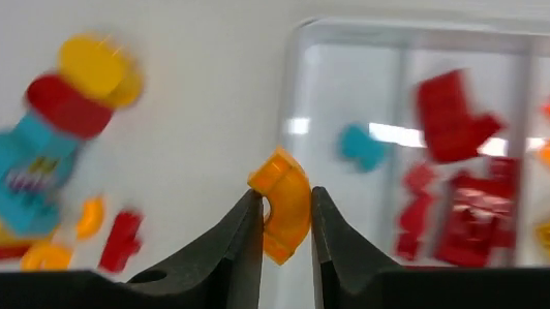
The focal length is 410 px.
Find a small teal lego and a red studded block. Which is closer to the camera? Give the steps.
Small teal lego: pixel (359, 146), depth ≈ 27.6 cm
Red studded block: pixel (63, 106), depth ≈ 31.1 cm
Compare the depths: 27.6 < 31.1
Closer to the camera: small teal lego
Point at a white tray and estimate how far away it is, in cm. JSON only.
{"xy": [355, 68], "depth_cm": 31.3}
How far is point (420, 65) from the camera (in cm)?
30.4
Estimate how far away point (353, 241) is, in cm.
9.0
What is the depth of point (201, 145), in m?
0.34
